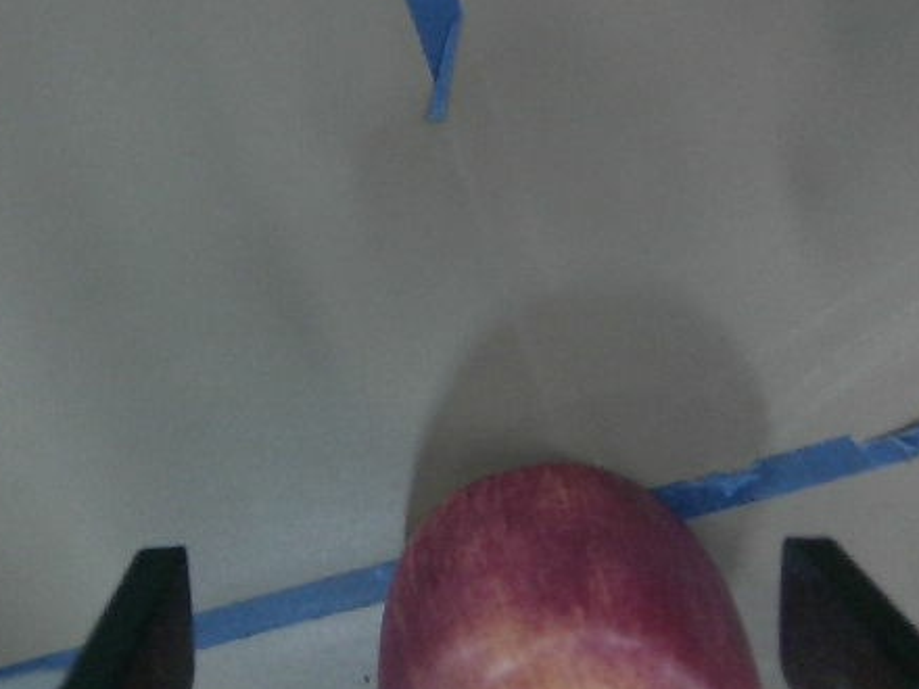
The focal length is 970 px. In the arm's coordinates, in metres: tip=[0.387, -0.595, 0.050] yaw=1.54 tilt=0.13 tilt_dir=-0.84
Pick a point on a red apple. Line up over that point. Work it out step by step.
Red apple: pixel (554, 591)
Going straight down, the gripper lands at: (485, 424)
Error right in the image ~ 0.012 m
Error up in the image ~ -0.011 m
Image right, in the arm's axes = (cos(yaw), sin(yaw)) = (cos(1.54), sin(1.54)) = (0.031, 1.000)
Image up, in the arm's axes = (-sin(yaw), cos(yaw)) = (-1.000, 0.031)
Move = error right * image right + error up * image up = 0.012 * (0.031, 1.000) + (-0.011) * (-1.000, 0.031) = (0.011, 0.012) m
Goal = tip + move = (0.387, -0.595) + (0.011, 0.012) = (0.398, -0.583) m
Distance to move = sqrt(0.011**2 + 0.012**2) = 0.016 m
Lined up already (within 0.02 m)? 0.016 < 0.02, so yes
